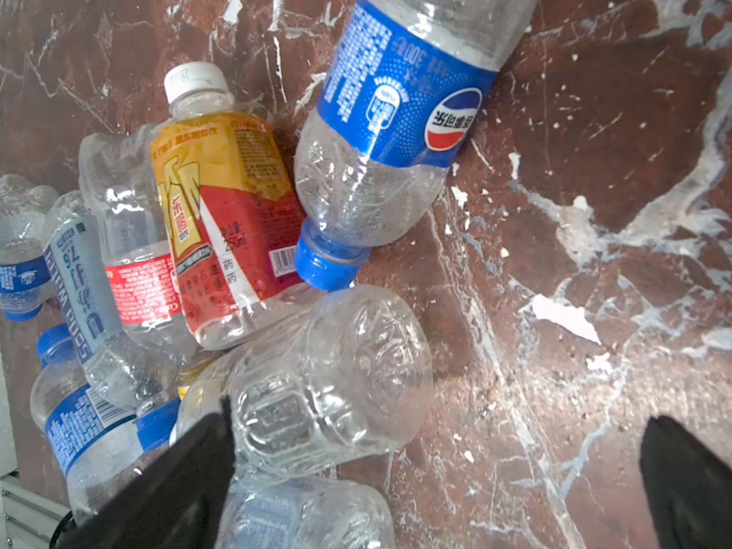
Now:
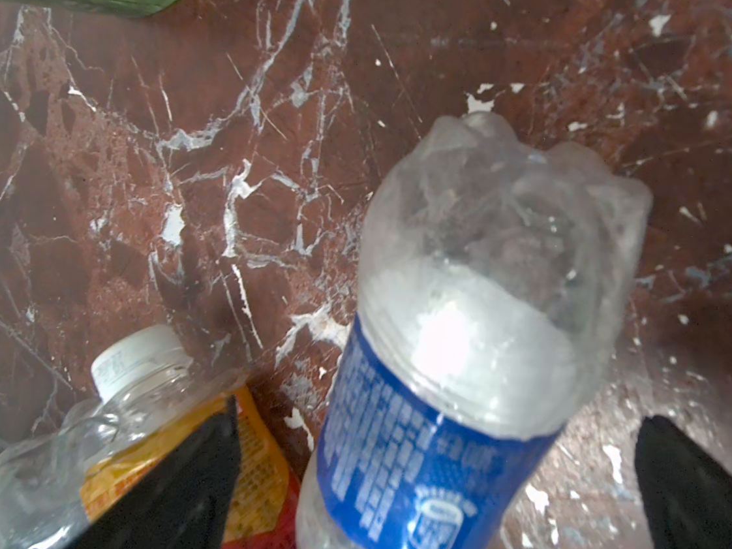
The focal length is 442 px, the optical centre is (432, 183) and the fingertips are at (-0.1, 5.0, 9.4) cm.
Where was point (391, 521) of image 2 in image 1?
[357, 106]
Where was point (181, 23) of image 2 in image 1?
out of view
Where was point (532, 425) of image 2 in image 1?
[449, 45]
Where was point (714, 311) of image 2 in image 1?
[594, 50]
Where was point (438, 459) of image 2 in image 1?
[391, 55]
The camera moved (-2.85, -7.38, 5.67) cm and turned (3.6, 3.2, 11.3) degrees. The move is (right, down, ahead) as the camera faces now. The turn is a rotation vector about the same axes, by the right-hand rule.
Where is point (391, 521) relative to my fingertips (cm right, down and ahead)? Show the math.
Match in image 1: (357, 106)
Lens distortion: small, but non-square pixels can throw off triangulation
Estimated depth ≈ 9.1 cm
Right of the camera ≈ -0.8 cm
Down from the camera ≈ 6.5 cm
From the fingertips = (right, down, depth) − fingertips = (-0.8, 6.5, 9.1) − (-0.1, 5.0, 9.4) = (-0.7, 1.5, -0.3) cm
Is that point where the fingertips would close? maybe
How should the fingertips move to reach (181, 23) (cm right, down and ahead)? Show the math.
Match in image 1: out of view, so can't triangulate
Estimated depth ≈ 18.9 cm
Right of the camera ≈ -10.7 cm
Down from the camera ≈ -6.4 cm
From the fingertips = (right, down, depth) − fingertips = (-10.7, -6.4, 18.9) − (-0.1, 5.0, 9.4) = (-10.6, -11.4, 9.5) cm
Is that point where the fingertips would close? no
